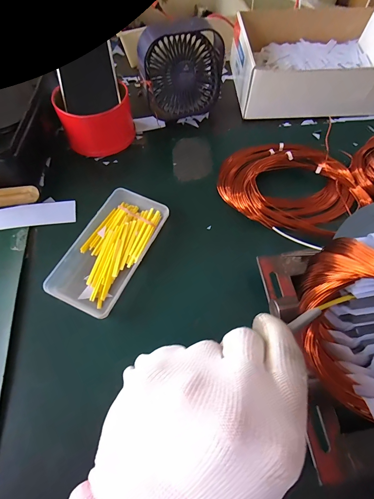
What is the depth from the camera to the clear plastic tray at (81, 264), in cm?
32.7
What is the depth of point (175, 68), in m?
0.380
